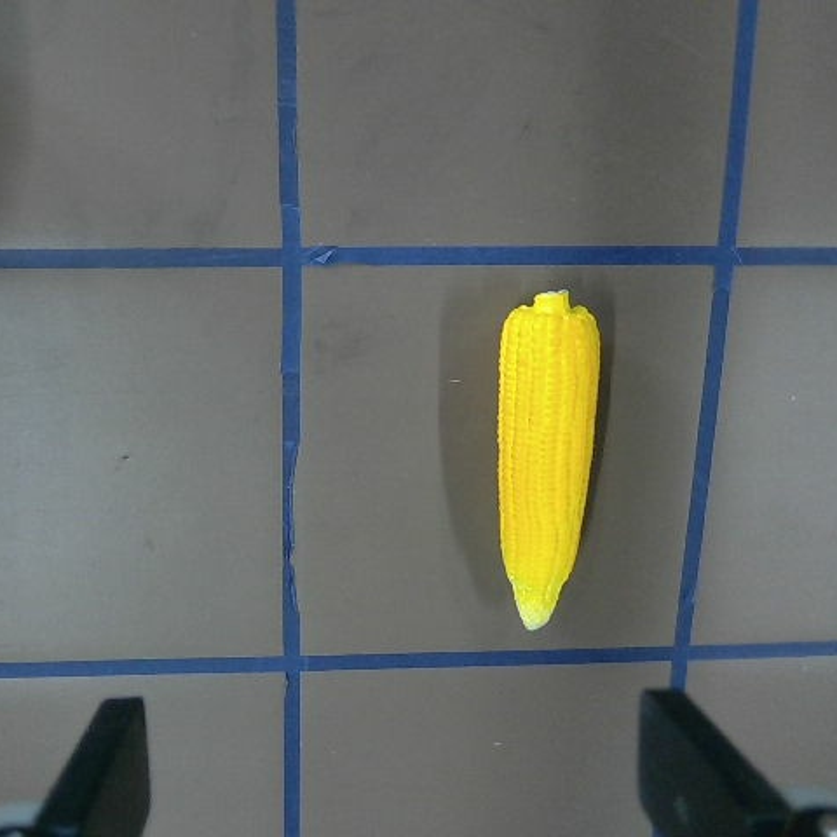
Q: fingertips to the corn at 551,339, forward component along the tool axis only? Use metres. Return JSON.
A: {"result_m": 0.252}
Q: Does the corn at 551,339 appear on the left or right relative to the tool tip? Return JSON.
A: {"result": "right"}
